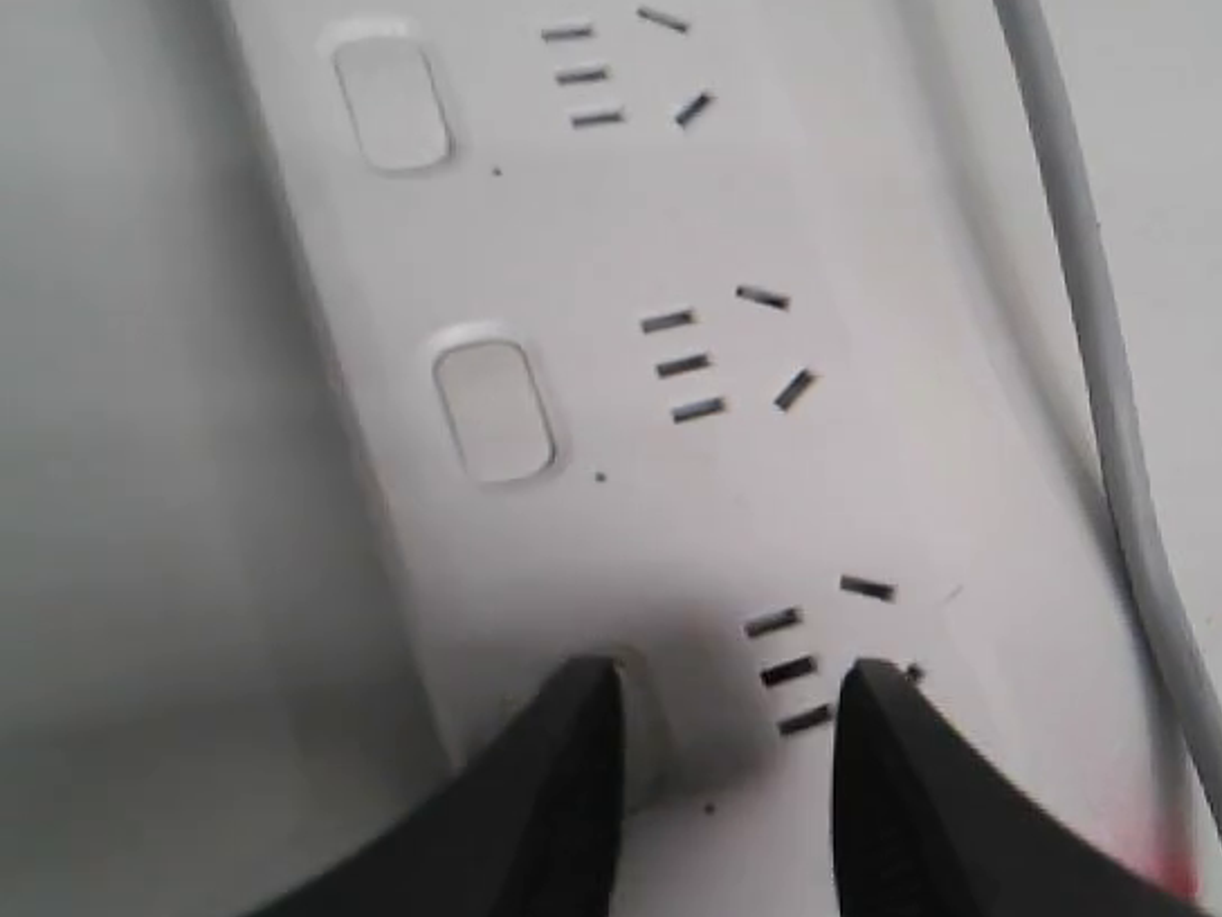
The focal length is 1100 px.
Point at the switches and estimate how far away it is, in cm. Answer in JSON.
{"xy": [497, 403], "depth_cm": 13.7}
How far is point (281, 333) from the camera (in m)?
0.158
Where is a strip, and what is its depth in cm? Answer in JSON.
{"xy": [677, 513], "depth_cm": 14.2}
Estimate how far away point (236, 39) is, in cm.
14.0
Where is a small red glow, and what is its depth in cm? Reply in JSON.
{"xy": [1157, 846], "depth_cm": 18.6}
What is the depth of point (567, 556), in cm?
13.6
